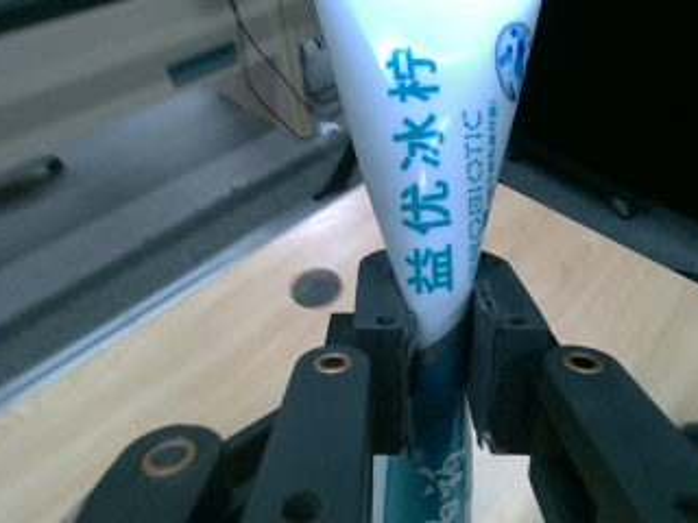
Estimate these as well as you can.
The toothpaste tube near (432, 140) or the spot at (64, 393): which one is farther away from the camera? The spot at (64, 393).
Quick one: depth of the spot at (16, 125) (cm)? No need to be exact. 116 cm.
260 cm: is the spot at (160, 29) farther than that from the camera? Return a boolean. False
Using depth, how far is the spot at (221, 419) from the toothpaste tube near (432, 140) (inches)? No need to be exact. 14 in.
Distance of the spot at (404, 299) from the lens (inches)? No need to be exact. 3 in.
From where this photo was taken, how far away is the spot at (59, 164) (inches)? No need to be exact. 68 in.
